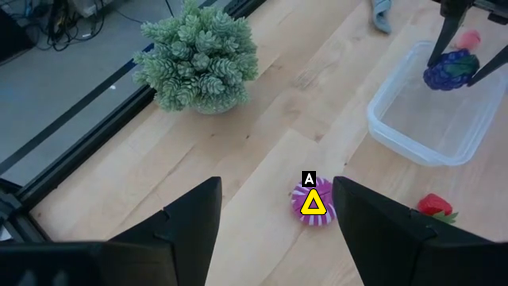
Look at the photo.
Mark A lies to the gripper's right.
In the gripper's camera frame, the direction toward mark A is down.
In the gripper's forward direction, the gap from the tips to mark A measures 5.7 inches.
